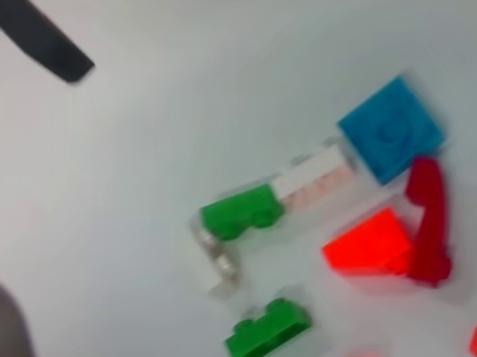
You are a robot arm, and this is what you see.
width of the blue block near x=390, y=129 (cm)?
3.0 centimeters.

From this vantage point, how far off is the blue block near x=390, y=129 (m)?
0.313 meters.

